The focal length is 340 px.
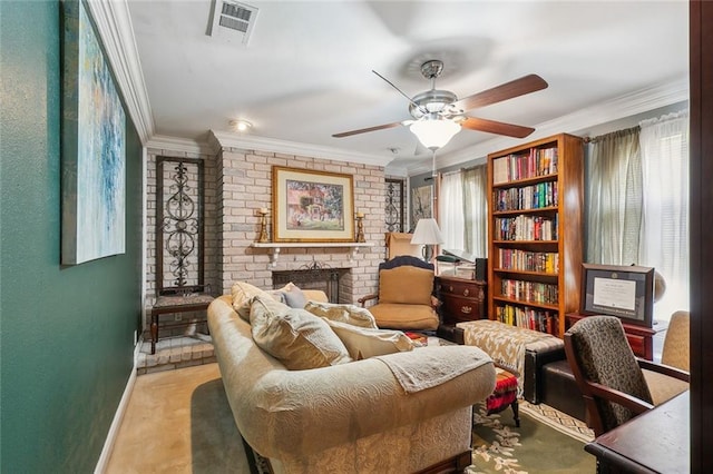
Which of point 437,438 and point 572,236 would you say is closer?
point 437,438

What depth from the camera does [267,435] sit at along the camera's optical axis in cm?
108

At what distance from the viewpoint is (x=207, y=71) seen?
2.43 m

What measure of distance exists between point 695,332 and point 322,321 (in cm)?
133

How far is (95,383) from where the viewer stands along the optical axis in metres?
1.67

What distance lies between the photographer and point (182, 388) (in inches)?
113

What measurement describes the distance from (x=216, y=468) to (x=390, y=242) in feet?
12.1

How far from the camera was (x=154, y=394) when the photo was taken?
2748 mm

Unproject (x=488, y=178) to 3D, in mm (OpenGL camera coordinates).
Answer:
(1475, 654, -3773)

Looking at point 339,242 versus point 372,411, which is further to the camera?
point 339,242

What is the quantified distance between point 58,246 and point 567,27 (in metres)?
2.67

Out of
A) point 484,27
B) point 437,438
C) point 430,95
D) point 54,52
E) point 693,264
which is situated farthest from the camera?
point 430,95

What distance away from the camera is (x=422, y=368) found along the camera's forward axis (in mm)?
1404

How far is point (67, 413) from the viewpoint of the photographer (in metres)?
1.26

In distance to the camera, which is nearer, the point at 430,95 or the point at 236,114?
the point at 430,95

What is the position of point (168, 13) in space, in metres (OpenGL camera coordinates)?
(-1.01, 1.20, -1.81)

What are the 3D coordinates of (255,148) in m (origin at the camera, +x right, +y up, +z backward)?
(-1.19, 1.04, -3.97)

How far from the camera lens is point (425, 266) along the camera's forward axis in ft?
14.6

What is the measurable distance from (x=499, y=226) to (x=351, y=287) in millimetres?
2046

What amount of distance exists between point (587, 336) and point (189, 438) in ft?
7.69

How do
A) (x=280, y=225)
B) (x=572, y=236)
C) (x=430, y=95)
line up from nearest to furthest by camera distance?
(x=430, y=95) < (x=572, y=236) < (x=280, y=225)

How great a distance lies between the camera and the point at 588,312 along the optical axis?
2893mm

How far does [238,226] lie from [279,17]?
2477mm
